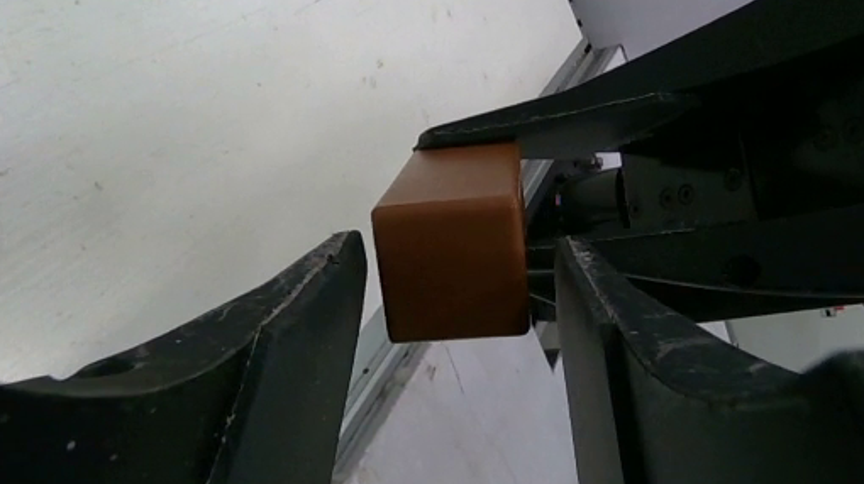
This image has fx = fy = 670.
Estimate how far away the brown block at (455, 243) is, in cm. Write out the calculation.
True span ≈ 2.9 cm
Endpoints: (376, 249), (523, 238)
Span in pixels = √((523 − 376)² + (249 − 238)²) = 147 px
Distance = focal length × true span ÷ span in pixels = 670 × 2.9 ÷ 147 = 13.2 cm
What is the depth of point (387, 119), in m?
0.402
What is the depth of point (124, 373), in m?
0.071
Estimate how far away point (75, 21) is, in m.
0.253
